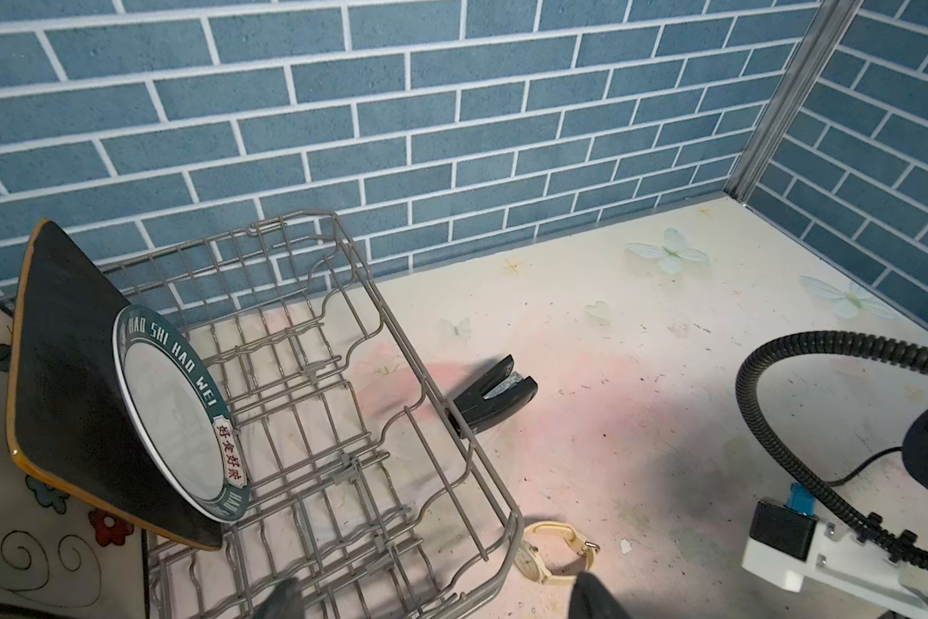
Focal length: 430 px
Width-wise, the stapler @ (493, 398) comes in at 49 millimetres.
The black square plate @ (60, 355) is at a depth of 276 millimetres.
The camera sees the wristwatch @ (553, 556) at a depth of 375 millimetres.
